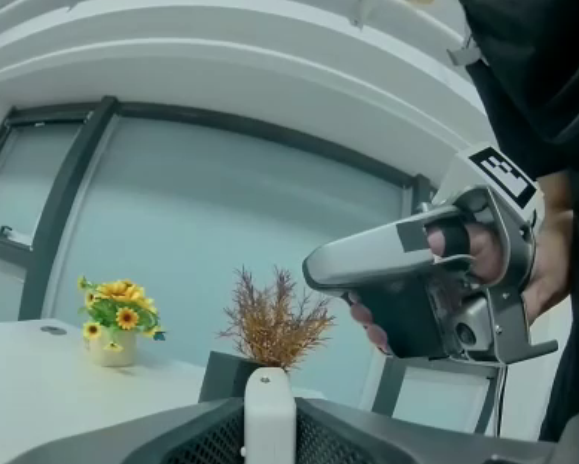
Now determine: point 290,189 or point 173,258, which is farther from the camera?
point 290,189
Could you check which is nearer to the camera, point 246,252 or point 109,402?
point 109,402
Estimate the distance between the camera and point 188,333. Answer in centimetres.
79.1
Of the two, point 152,189 and point 84,372, which is closest to the camera?
point 84,372
Find the distance between point 109,402 and point 84,372. Answer in centimetres.
10.6
